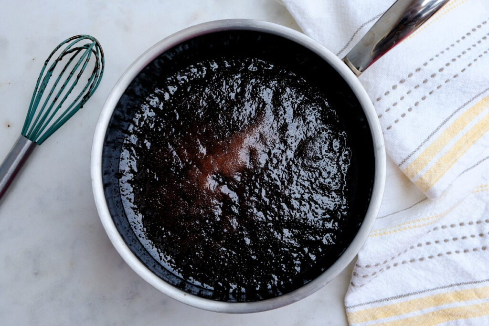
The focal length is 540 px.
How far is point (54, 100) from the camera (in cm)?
42.8
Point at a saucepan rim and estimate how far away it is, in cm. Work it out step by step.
Pixel: (139, 68)
Edges: (188, 28), (283, 305)
Size in pixels = √((283 - 188)² + (305 - 28)²) = 293 px
Actual size ≈ 19.2 cm
Depth = focal length × actual size / size in pixels = 540 × 19.2 / 293 = 35.4 cm
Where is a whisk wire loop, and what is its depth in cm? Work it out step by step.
Pixel: (47, 112)
Edges: (30, 140), (94, 38)
Size in pixels = √((94 - 30)² + (140 - 38)²) = 120 px
Actual size ≈ 9.6 cm
Depth = focal length × actual size / size in pixels = 540 × 9.6 / 120 = 43.2 cm
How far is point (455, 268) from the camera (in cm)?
43.5
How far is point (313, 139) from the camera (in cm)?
38.5
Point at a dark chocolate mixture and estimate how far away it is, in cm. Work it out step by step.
Pixel: (237, 177)
Edges: (196, 63), (280, 294)
Size in pixels = √((280 - 196)² + (294 - 63)²) = 246 px
Actual size ≈ 17.3 cm
Depth = focal length × actual size / size in pixels = 540 × 17.3 / 246 = 38.0 cm
